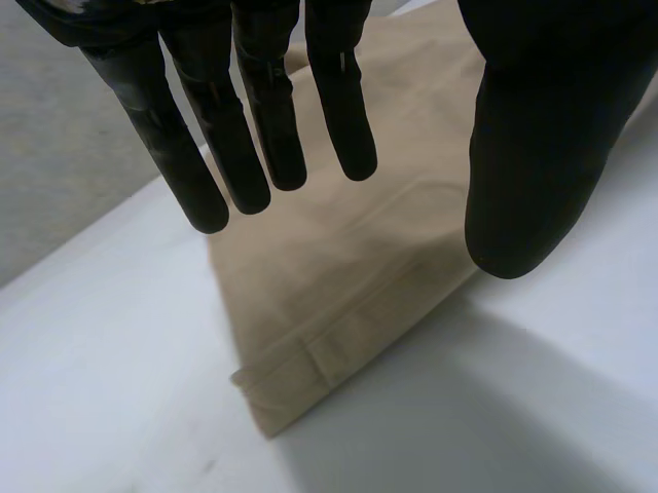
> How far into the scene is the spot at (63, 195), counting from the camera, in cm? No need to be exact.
61 cm.
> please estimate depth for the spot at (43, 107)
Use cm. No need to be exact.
57 cm.
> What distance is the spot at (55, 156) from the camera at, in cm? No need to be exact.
59 cm.
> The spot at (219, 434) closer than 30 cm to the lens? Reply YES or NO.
YES.
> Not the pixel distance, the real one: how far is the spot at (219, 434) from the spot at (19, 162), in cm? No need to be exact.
61 cm.
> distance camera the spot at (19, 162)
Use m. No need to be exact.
0.57 m.
